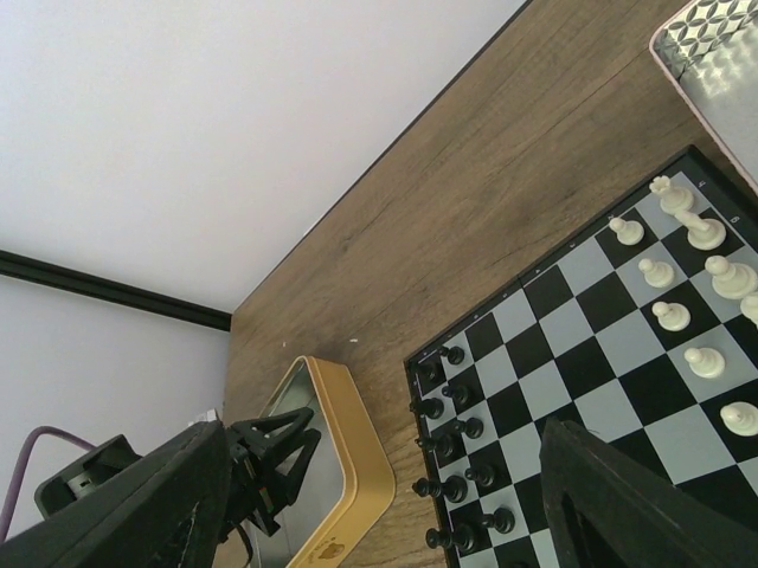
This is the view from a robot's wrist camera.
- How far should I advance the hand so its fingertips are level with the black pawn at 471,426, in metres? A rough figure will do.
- 0.20 metres
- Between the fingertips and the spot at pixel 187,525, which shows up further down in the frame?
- The spot at pixel 187,525
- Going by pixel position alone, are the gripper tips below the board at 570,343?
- Yes
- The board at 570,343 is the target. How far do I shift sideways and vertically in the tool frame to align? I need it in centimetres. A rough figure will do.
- 13 centimetres right; 10 centimetres down
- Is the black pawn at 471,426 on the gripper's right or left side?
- Right
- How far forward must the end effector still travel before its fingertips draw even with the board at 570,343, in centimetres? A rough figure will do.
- 19 centimetres
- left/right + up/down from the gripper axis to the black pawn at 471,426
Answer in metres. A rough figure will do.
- 0.07 metres right; 0.17 metres down
